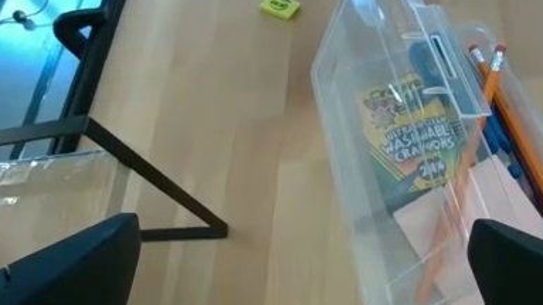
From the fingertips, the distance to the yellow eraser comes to 42.2 centimetres.
